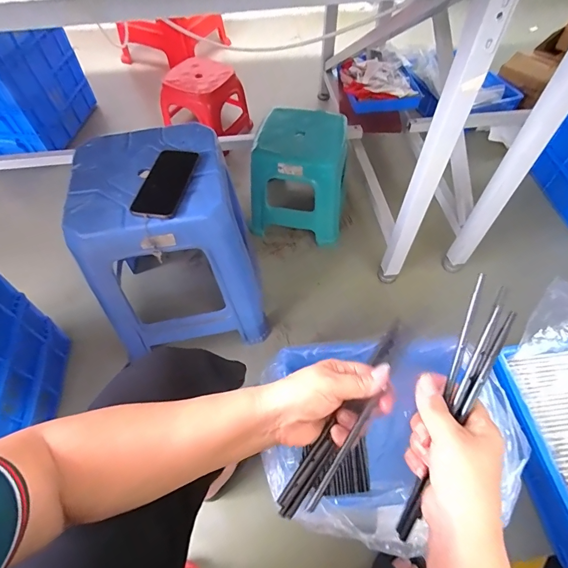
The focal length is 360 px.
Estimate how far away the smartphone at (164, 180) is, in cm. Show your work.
Opposite edges: (182, 151), (149, 217)
Real size parallel to the image plane ~ 12.8 cm
Size in the image = sqrt((182 - 149)**2 + (217 - 151)**2) = 74 px
Distance from the camera = focal length * real size / size in the image = 360 * 12.8 / 74 = 62.3 cm
